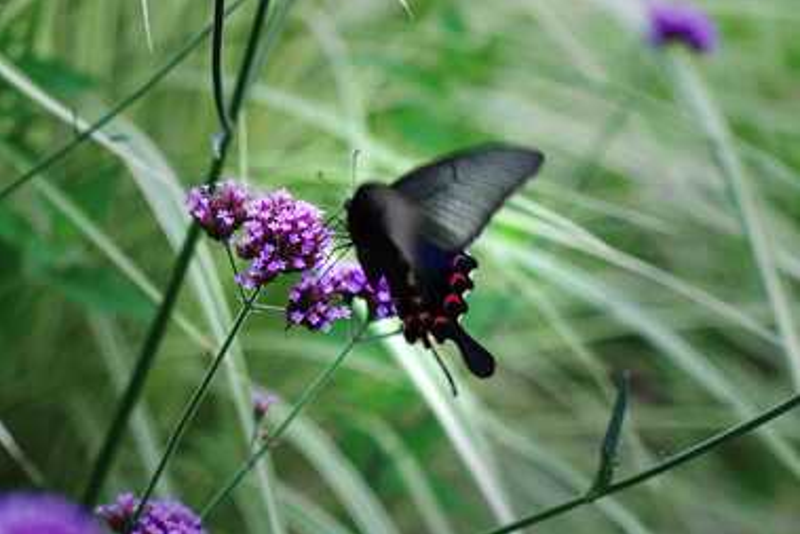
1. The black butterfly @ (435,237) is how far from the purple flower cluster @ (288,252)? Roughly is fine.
39 millimeters
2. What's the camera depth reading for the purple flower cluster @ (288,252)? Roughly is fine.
544 millimeters
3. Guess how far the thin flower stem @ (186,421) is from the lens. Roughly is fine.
531 millimeters
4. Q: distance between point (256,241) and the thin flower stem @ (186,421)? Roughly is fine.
50 millimeters
